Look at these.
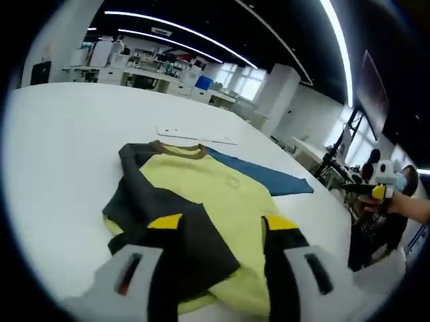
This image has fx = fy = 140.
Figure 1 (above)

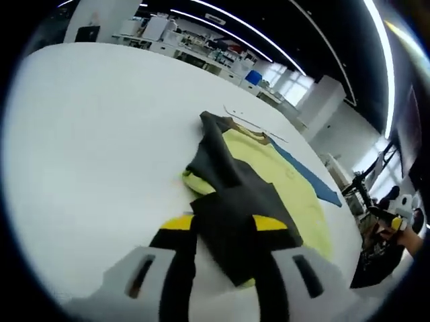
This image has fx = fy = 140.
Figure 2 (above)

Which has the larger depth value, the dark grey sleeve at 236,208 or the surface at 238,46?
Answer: The surface at 238,46 is further.
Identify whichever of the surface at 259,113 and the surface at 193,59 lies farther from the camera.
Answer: The surface at 193,59 is deeper.
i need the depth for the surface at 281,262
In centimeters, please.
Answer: Estimated at 5.4 cm.
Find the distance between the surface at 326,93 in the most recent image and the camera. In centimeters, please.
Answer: Somewhere near 319.4 cm.
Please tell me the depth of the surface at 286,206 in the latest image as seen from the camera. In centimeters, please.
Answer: The surface at 286,206 in the latest image sits about 21.5 cm away.
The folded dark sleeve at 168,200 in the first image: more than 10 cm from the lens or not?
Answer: yes
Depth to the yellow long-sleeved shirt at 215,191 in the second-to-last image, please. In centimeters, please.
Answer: The yellow long-sleeved shirt at 215,191 in the second-to-last image sits about 26.5 cm away.
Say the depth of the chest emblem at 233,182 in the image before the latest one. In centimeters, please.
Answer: It's 31.4 cm away.
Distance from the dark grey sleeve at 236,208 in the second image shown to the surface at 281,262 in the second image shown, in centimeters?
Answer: The distance is about 7.8 cm.
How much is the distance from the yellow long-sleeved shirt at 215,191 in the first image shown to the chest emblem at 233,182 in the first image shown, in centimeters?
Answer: Roughly 6.3 cm in a straight line.
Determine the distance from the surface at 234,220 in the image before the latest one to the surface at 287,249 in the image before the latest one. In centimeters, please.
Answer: Somewhere around 16.5 cm.
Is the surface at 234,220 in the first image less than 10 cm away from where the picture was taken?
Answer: no
